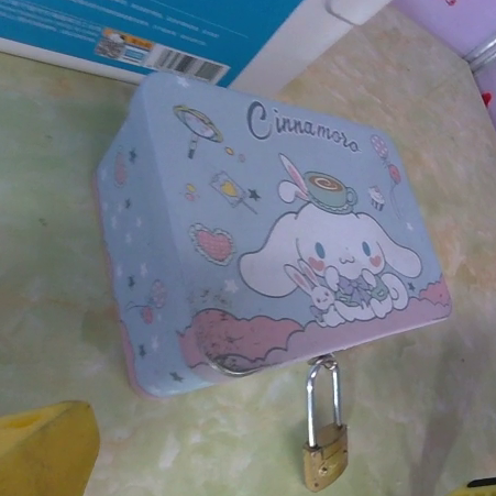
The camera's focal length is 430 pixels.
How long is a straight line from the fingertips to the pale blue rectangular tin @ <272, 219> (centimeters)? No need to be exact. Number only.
11

